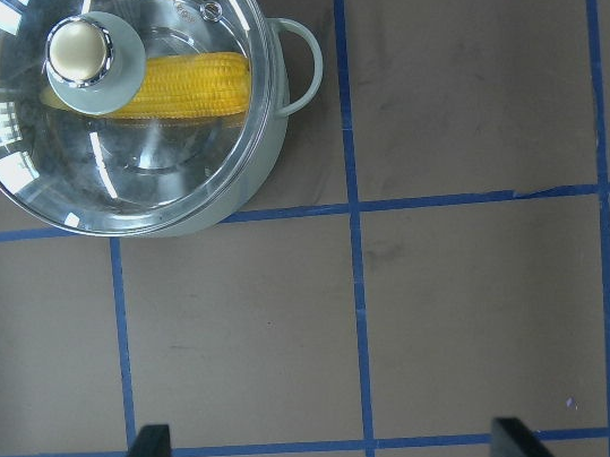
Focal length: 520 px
Operator: How far must the end effector travel sideways and vertically to aim directly at the corn (inches)?
Robot: 3.2 in left and 6.2 in up.
Operator: Measure the sideways offset of the lid from the jaws. Use inches.
Robot: 8.8 in left.
Operator: how far till the fingertips are even with the corn
Use inches.
Robot: About 11.0 in along the axis.
Operator: If we only count the gripper's forward direction, how far is the lid from the fingertips (inches)?
Robot: About 10.6 in, forward only.
